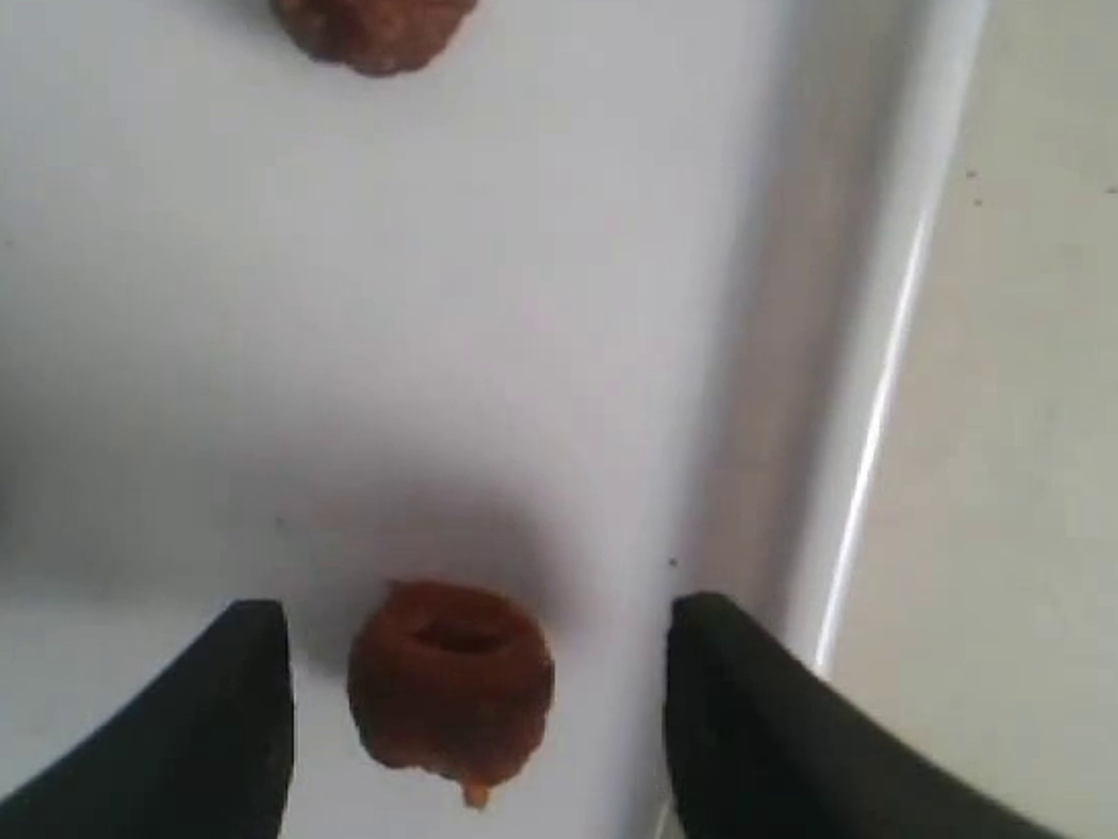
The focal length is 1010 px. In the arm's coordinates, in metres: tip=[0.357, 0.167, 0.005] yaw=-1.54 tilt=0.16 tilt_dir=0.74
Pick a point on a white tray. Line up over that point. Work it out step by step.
White tray: pixel (535, 317)
Going straight down, the gripper lands at: (485, 656)
Error right in the image ≈ 0.003 m
Error up in the image ≈ 0.039 m
Image right, in the arm's axes = (cos(yaw), sin(yaw)) = (cos(-1.54), sin(-1.54)) = (0.031, -1.000)
Image up, in the arm's axes = (-sin(yaw), cos(yaw)) = (1.000, 0.031)
Move = error right · image right + error up · image up = 0.003 · (0.031, -1.000) + 0.039 · (1.000, 0.031) = (0.039, -0.002) m
Goal = tip + move = (0.357, 0.167) + (0.039, -0.002) = (0.396, 0.165) m
Distance to move = √(0.039² + (-0.002)²) = 0.039 m
Lined up before the move (within 0.02 m)? 0.039 ≥ 0.02, so no
